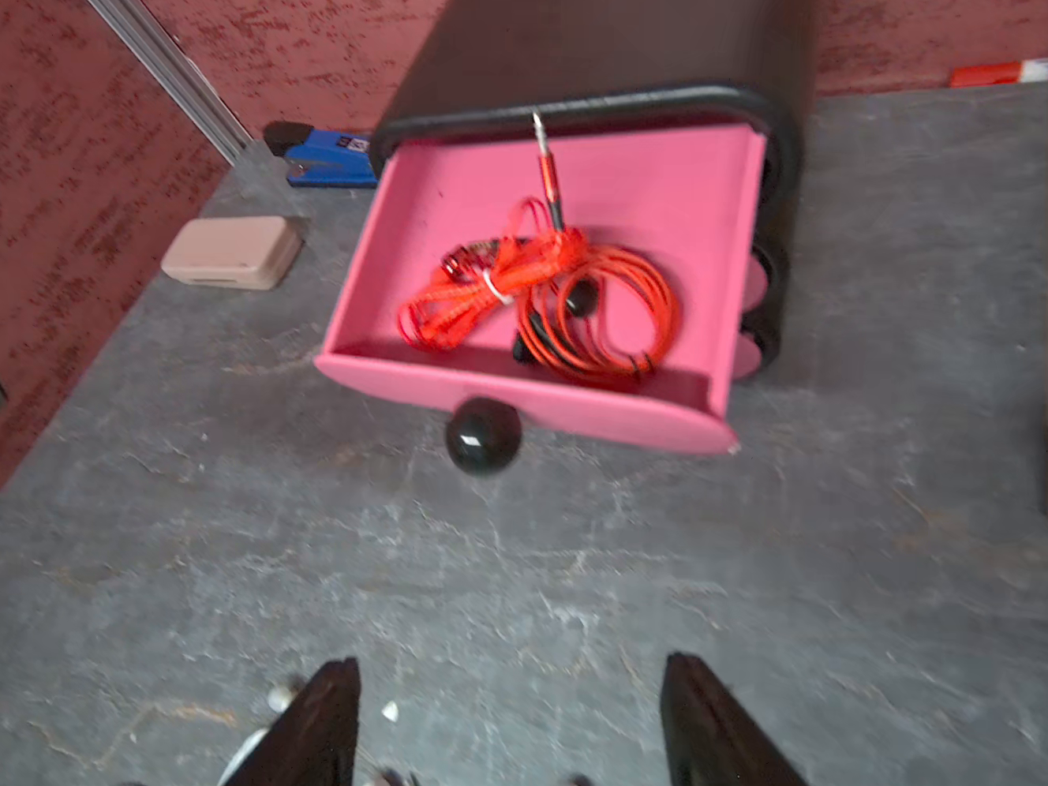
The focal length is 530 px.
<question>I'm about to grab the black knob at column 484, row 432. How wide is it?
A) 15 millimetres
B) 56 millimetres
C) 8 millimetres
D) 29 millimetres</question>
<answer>D</answer>
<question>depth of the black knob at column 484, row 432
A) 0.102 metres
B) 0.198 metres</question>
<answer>B</answer>
